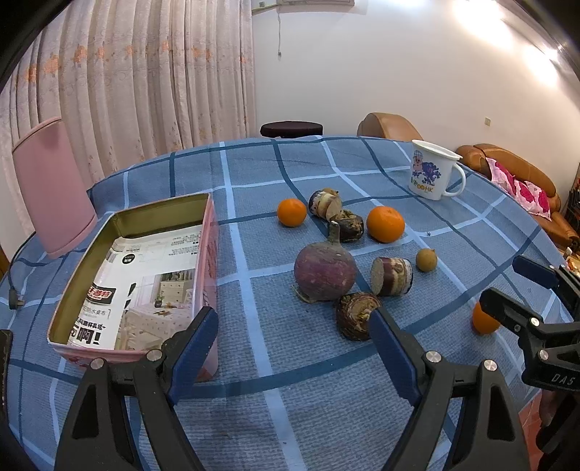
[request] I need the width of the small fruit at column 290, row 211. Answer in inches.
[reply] It measures about 1.4 inches.
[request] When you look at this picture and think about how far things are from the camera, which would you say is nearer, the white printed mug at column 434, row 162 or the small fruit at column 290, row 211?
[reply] The small fruit, I think.
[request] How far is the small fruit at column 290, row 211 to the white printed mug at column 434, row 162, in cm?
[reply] I get 27.6 centimetres.
